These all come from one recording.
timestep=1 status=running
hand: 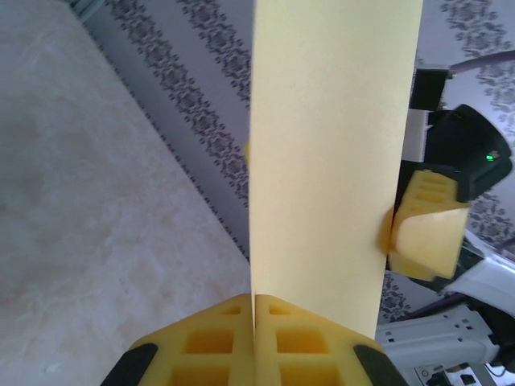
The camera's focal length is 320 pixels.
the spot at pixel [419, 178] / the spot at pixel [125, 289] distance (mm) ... 338
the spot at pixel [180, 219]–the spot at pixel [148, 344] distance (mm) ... 504
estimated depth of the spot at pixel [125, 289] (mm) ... 374
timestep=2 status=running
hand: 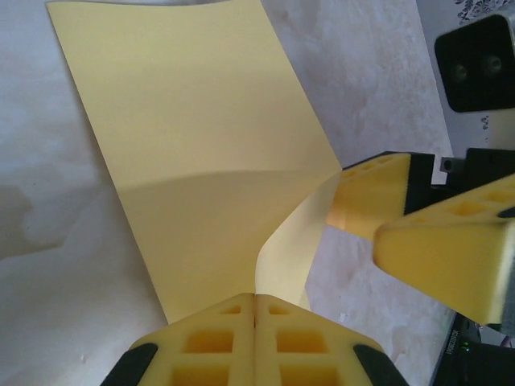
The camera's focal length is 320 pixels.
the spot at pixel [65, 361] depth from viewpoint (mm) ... 105
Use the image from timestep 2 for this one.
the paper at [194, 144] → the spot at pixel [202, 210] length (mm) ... 32
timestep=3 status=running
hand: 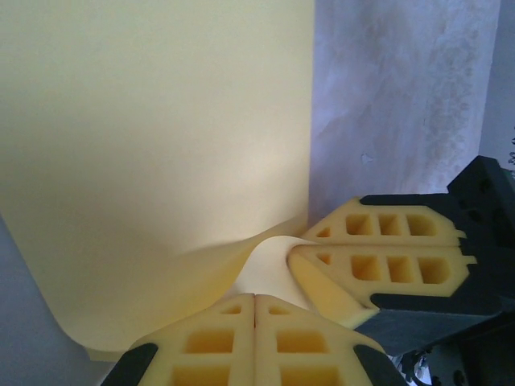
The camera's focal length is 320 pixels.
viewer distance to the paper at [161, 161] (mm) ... 86
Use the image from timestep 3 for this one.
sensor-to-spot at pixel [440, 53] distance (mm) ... 262
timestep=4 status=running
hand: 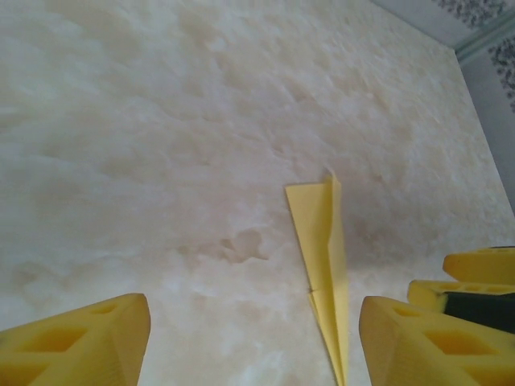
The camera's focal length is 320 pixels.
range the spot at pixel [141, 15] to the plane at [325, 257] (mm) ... 280
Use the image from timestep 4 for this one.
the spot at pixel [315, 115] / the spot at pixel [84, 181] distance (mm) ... 256
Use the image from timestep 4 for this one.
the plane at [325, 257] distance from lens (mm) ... 304
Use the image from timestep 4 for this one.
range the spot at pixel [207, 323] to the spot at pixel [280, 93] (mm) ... 244
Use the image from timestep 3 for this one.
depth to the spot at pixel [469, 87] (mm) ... 372
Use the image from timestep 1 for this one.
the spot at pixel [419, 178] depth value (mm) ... 163
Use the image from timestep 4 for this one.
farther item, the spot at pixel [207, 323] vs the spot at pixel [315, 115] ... spot at pixel [315, 115]
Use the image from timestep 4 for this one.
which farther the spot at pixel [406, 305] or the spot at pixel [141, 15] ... spot at pixel [141, 15]
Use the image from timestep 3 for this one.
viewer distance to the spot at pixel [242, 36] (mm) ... 100
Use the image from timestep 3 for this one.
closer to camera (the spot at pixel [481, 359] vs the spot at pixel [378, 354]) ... spot at pixel [378, 354]
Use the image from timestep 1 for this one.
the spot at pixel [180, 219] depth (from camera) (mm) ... 557
